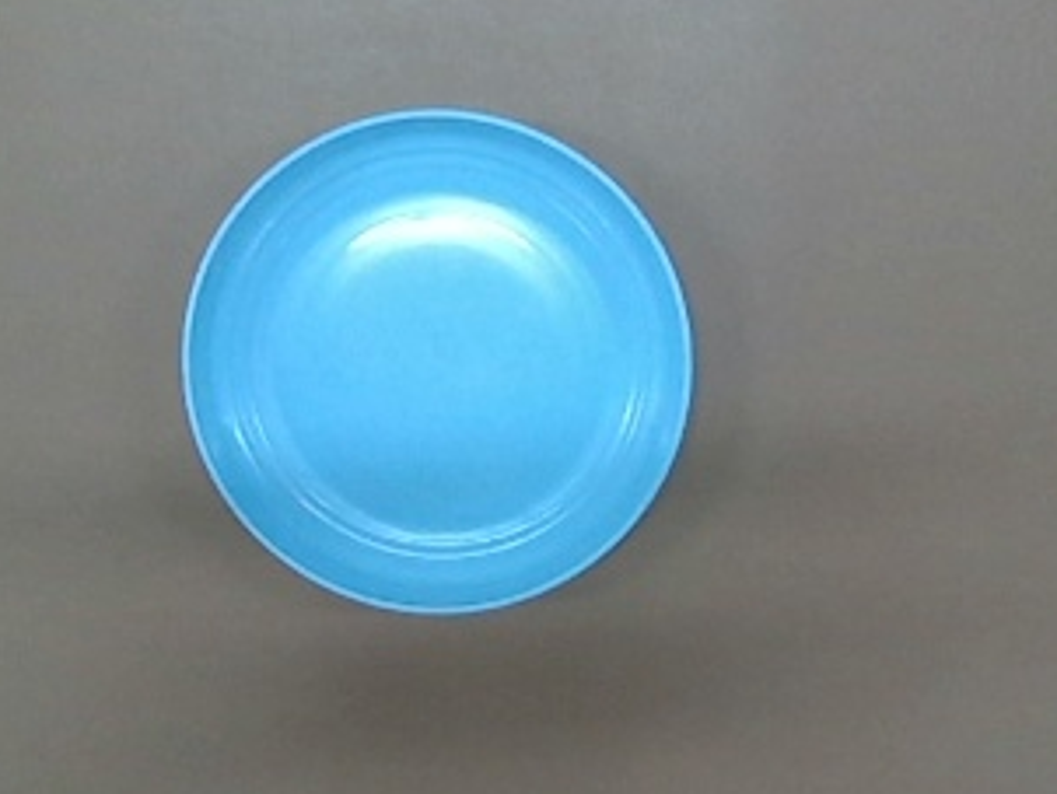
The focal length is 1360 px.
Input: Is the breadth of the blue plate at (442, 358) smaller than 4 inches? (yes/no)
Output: no
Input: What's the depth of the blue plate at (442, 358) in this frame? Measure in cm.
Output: About 54.4 centimetres from the camera.
